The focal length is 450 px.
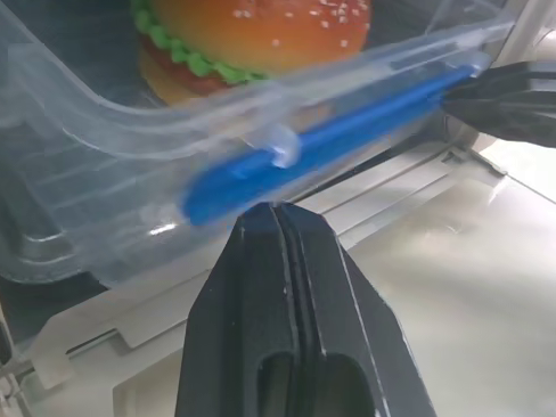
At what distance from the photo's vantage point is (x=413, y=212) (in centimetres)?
24.6

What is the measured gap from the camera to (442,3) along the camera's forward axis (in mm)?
250

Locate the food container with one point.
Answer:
(86,109)

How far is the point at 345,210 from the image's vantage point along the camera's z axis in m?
0.215

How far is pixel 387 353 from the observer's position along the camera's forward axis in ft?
0.205

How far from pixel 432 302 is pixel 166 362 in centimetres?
12.5

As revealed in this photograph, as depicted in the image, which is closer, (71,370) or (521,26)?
(71,370)

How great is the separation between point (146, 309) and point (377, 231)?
0.119 metres

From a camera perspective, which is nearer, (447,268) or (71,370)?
(71,370)

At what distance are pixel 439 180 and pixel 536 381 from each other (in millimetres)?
108

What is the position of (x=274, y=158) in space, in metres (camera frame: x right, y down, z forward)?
(-0.001, -0.015, 0.132)

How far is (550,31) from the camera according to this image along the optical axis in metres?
0.234

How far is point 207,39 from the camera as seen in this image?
0.586 ft

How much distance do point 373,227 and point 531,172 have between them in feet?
0.520

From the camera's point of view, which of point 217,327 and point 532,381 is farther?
point 532,381

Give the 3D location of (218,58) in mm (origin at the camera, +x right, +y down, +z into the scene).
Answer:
(-25, -62, 181)

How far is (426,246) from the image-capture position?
23.4 centimetres

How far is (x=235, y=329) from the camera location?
0.062m
